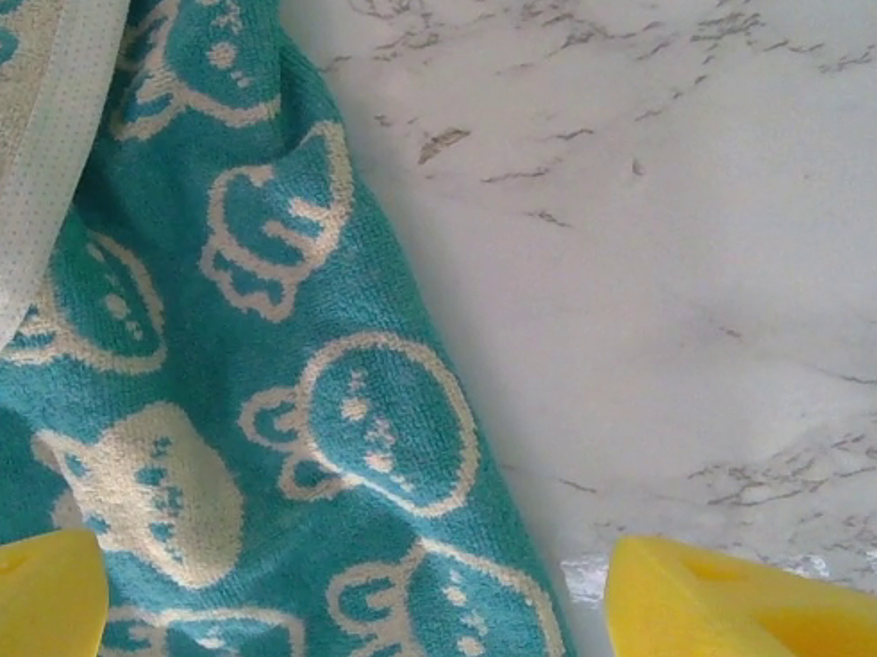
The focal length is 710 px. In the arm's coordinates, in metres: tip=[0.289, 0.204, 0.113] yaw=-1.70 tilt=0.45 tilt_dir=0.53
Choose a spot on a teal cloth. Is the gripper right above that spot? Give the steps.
Teal cloth: pixel (297, 400)
Where the gripper would land: (452, 421)
Offset right in the image ≈ -0.041 m
Offset up in the image ≈ 0.003 m
Image right, in the arm's axes = (cos(yaw), sin(yaw)) = (cos(-1.70), sin(-1.70)) = (-0.129, -0.992)
Image up, in the arm's axes = (-sin(yaw), cos(yaw)) = (0.992, -0.129)
Move = offset right · image right + offset up · image up = -0.041 · (-0.129, -0.992) + 0.003 · (0.992, -0.129) = (0.008, 0.040) m
Goal = tip + move = (0.289, 0.204) + (0.008, 0.040) = (0.297, 0.244) m
Length of the move = √(0.008² + 0.040²) = 0.041 m
Lined up (within 0.02 m)? 0.041 ≥ 0.02, so no
